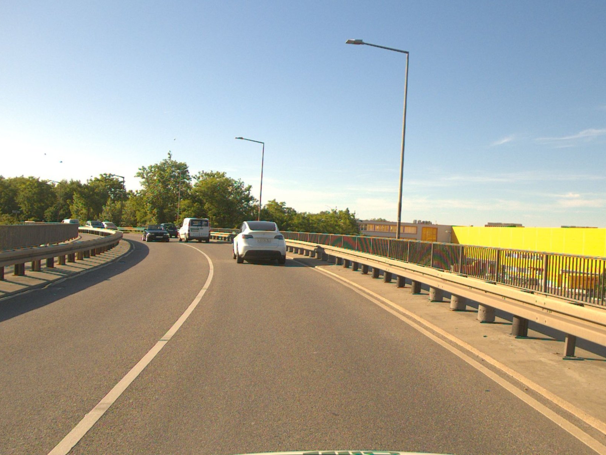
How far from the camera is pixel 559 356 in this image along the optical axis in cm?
686

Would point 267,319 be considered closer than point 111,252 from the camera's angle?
Yes

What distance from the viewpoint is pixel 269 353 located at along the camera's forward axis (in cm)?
741

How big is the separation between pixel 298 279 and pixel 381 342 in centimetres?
942

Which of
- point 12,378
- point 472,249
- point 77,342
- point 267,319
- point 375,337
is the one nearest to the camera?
point 12,378

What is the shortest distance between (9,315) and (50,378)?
4.84m

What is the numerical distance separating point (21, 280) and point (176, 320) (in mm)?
6914

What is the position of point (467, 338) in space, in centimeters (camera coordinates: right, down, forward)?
(220, 142, 811)

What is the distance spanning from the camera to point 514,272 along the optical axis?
14.8m

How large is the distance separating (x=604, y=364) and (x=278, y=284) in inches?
391

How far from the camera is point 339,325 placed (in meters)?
9.40

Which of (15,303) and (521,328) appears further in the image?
(15,303)

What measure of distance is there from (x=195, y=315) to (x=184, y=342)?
7.63 feet

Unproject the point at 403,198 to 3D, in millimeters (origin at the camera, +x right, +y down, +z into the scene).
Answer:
(4183, -1173, 25412)

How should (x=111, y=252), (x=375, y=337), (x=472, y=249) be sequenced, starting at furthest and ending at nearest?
1. (x=111, y=252)
2. (x=472, y=249)
3. (x=375, y=337)

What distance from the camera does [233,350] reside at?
7.54m

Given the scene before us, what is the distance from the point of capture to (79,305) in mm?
11463

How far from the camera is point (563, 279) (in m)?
12.6

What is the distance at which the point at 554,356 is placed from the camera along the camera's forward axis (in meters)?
6.88

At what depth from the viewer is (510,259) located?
15.1m

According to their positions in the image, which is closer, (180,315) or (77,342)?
(77,342)

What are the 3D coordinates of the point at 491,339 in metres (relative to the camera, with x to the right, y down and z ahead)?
(2.48, 1.40, 7.99)

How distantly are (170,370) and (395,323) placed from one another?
437 cm
